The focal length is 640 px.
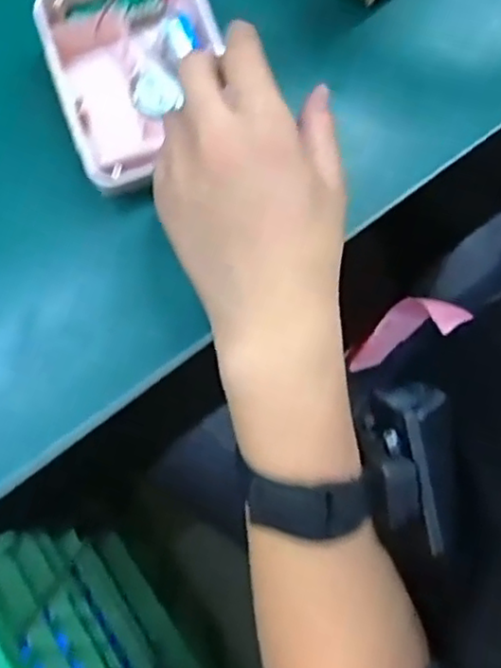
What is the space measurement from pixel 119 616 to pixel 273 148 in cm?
46.0

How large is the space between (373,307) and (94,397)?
0.989 feet

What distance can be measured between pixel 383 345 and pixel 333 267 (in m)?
0.352

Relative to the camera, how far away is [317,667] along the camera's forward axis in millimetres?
319

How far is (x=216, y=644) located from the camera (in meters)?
0.876

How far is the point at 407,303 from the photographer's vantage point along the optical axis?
627 mm

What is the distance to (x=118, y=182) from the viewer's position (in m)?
0.352

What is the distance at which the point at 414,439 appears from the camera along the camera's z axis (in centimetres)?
30.9

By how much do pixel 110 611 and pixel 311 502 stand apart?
345 millimetres

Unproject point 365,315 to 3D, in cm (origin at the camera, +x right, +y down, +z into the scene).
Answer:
(11.2, -2.7, 67.9)

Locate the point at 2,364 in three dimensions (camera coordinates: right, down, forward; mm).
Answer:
(-204, 21, 516)

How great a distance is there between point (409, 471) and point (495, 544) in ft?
0.135

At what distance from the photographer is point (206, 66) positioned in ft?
0.941

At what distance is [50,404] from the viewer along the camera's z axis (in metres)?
0.523

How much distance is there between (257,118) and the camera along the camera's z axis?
0.266 m

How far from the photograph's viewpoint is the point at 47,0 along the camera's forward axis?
1.111ft

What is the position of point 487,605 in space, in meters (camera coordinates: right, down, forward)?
(0.089, 0.100, 0.289)

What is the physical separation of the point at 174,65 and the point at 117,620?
45.2cm
